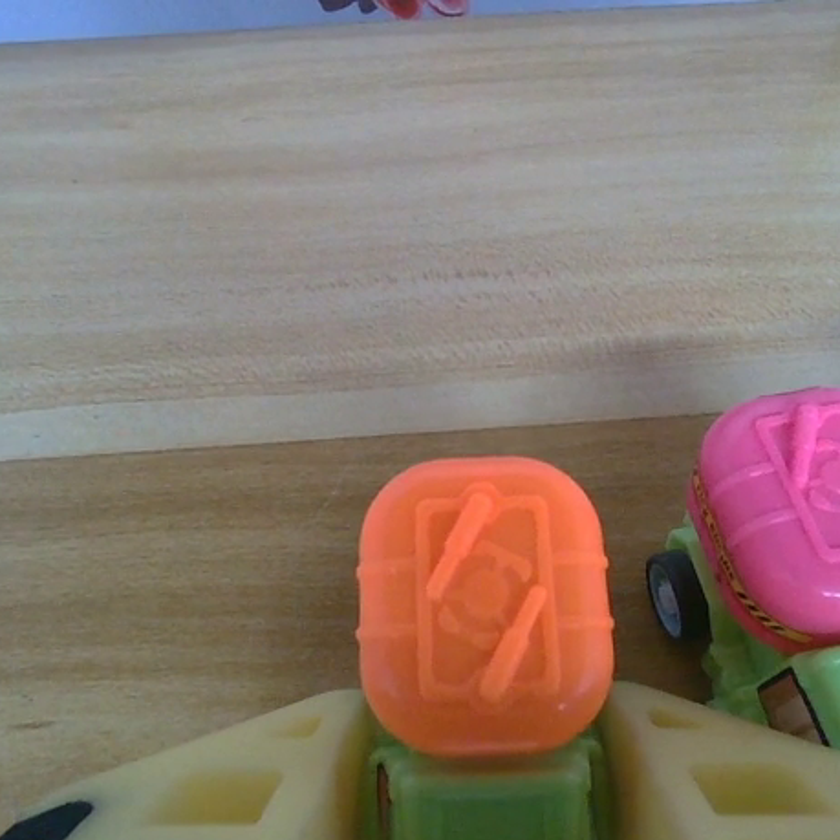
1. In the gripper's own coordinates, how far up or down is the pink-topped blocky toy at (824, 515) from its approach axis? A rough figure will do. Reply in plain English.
Just 0.03 m up.
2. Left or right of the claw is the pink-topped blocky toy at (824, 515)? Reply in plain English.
For the pink-topped blocky toy at (824, 515), it's right.
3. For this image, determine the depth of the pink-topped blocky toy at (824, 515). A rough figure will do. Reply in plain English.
It's 0.08 m away.
